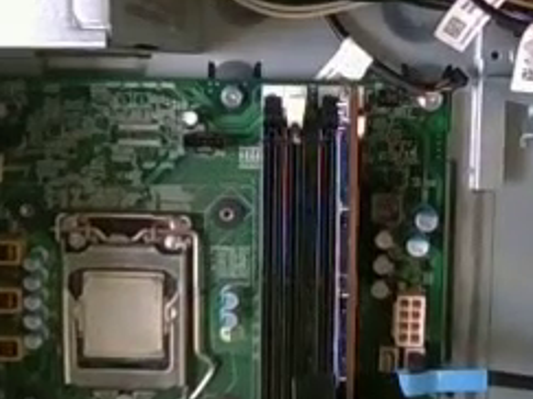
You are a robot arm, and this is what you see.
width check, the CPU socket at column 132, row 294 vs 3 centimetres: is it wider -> yes
